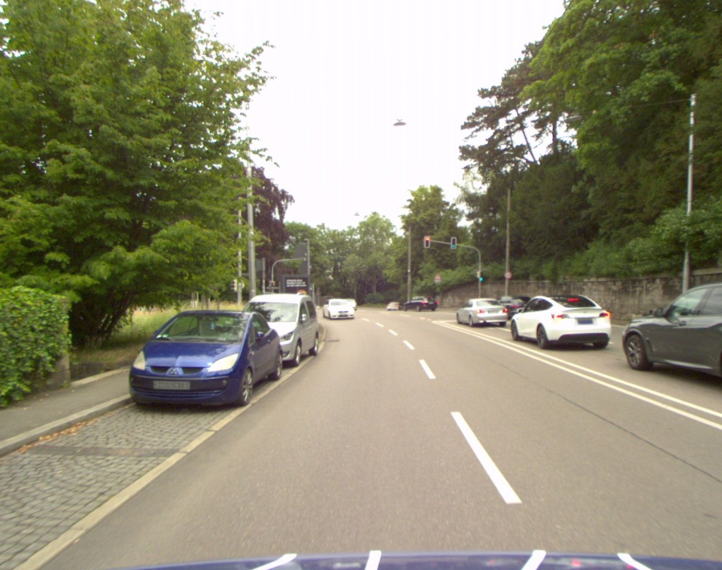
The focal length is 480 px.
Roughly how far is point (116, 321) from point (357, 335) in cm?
1138

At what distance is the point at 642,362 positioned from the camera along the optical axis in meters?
9.44

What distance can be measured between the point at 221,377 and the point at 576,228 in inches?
1090

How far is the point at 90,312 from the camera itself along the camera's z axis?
549 inches

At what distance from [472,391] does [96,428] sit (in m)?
6.00

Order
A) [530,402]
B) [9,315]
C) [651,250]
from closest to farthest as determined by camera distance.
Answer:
[9,315]
[530,402]
[651,250]

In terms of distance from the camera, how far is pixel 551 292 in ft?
116

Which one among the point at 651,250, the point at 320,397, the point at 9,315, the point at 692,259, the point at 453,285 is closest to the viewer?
the point at 9,315

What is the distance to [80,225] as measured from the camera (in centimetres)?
1038

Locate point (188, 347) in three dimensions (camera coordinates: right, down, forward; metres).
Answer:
(-2.64, 0.97, 7.54)

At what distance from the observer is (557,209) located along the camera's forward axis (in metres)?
30.1

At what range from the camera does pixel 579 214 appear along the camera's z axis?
29575 millimetres

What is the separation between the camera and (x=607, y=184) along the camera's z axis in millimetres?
24573

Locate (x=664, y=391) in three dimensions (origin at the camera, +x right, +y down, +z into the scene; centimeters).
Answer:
(535, 188, 821)

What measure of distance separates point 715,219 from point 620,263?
747cm

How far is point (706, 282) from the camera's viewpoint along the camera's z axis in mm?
17640

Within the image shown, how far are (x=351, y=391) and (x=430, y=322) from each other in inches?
827

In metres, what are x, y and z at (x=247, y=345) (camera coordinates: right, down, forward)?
(-1.78, 0.98, 7.78)

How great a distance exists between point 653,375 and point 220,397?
28.4 ft

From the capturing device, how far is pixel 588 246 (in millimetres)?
31231

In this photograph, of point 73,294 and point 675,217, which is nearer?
point 73,294

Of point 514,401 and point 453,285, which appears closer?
point 514,401

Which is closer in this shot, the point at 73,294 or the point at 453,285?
the point at 73,294
